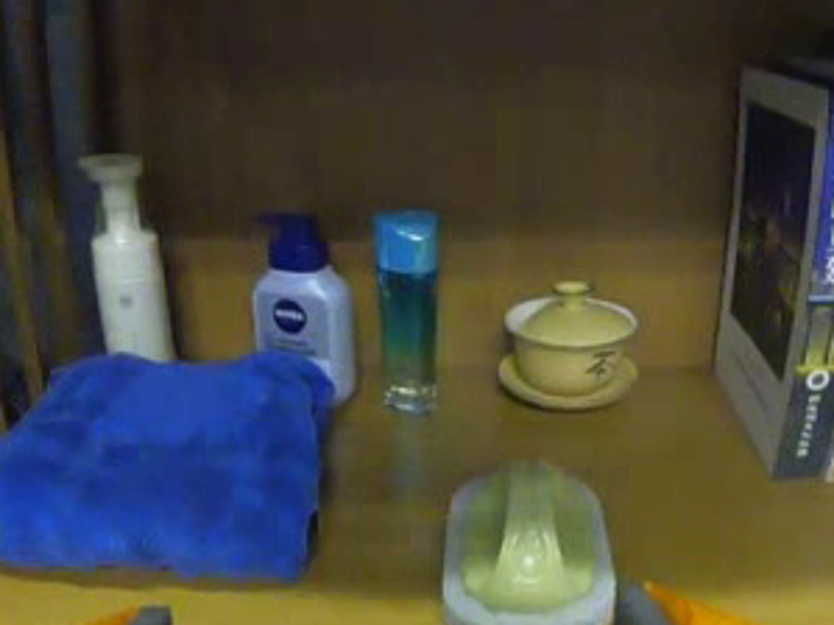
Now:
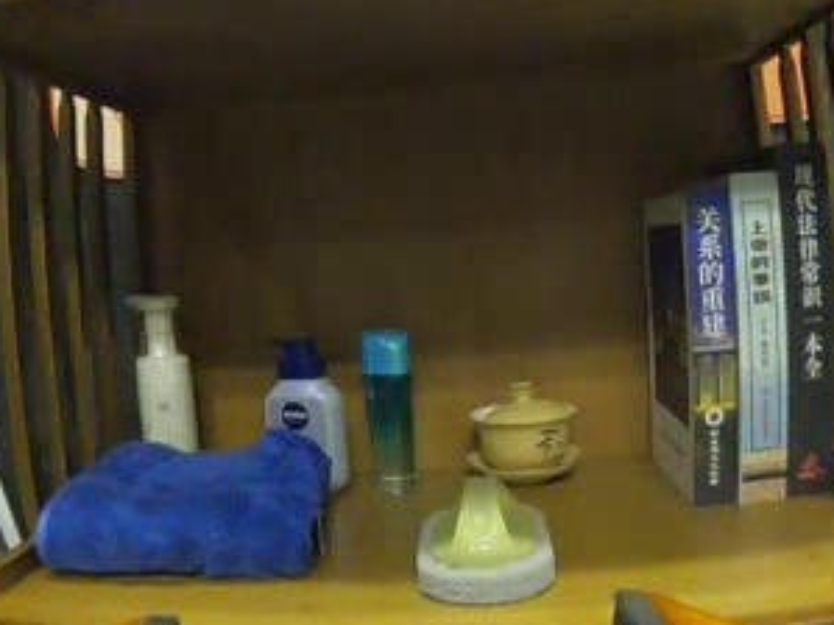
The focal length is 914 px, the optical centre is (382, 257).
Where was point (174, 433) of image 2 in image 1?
[141, 337]
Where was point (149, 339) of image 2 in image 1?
[107, 215]
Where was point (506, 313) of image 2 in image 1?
[556, 190]
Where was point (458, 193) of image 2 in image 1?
[507, 40]
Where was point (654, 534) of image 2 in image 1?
[720, 519]
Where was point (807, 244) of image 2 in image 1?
out of view
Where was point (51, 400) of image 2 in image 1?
out of view
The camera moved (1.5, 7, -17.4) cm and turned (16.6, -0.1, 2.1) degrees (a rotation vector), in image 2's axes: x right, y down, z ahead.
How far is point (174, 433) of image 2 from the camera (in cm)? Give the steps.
Match in image 1: (141, 337)
Lens distortion: too large to triangulate
Estimated depth ≈ 72.9 cm
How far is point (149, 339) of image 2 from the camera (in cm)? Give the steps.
Match in image 1: (107, 215)
Lens distortion: too large to triangulate
Estimated depth ≈ 74.0 cm
